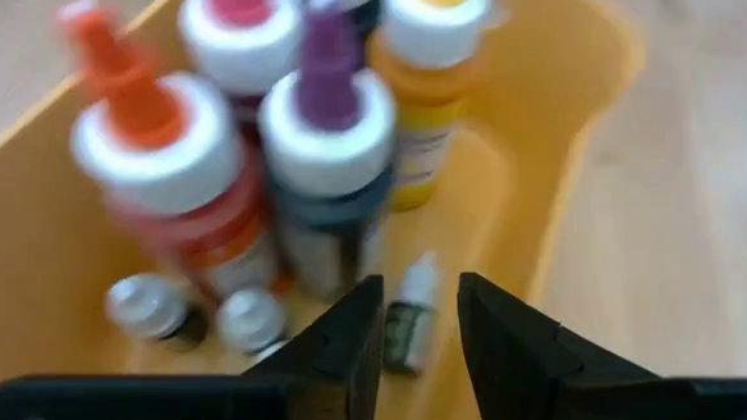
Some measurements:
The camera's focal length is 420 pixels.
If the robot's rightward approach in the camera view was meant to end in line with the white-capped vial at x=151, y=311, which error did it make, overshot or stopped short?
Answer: overshot
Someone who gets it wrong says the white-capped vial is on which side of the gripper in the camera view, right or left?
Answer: right
